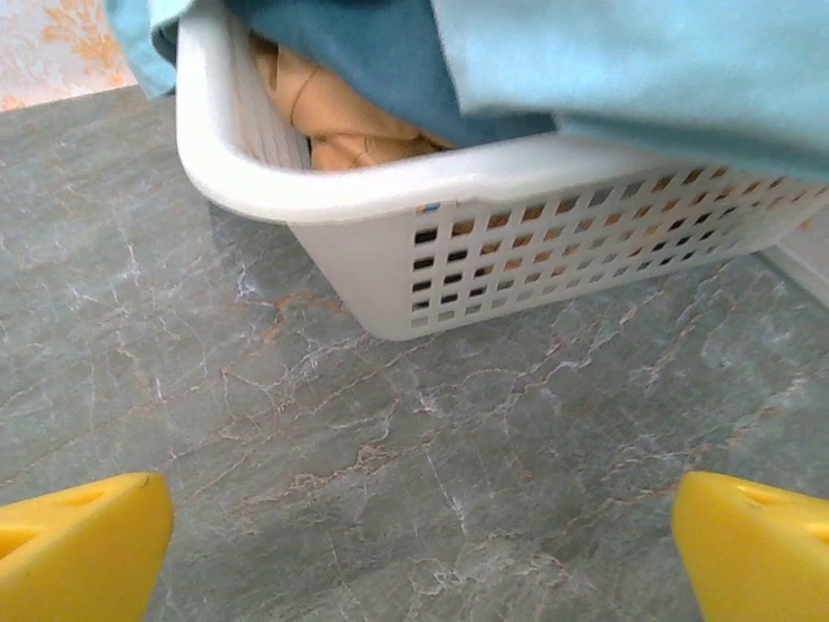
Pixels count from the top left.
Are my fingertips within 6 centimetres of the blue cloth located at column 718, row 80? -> no
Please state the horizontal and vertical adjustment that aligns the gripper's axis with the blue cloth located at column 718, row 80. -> right: 5.4 centimetres; up: 7.0 centimetres
